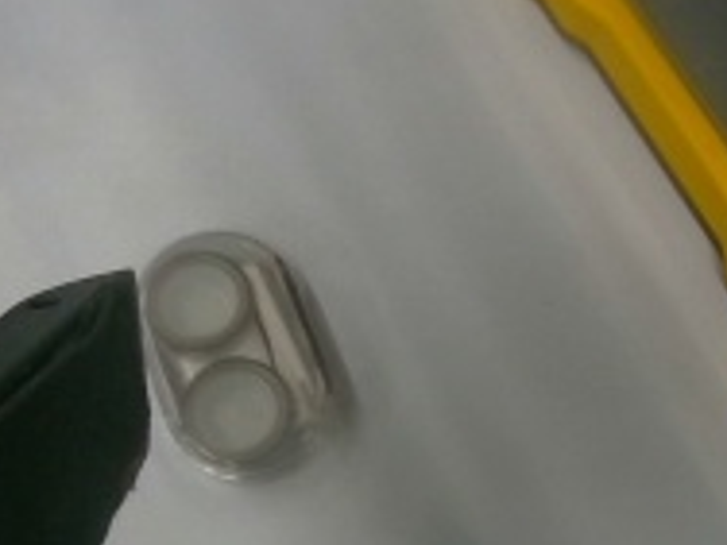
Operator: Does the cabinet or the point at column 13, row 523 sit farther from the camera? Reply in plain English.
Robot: This photo doesn't show any cabinet.
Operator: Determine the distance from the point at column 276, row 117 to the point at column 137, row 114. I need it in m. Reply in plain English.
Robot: That's roughly 0.040 m.
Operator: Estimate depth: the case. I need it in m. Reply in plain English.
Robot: Somewhere near 0.210 m.
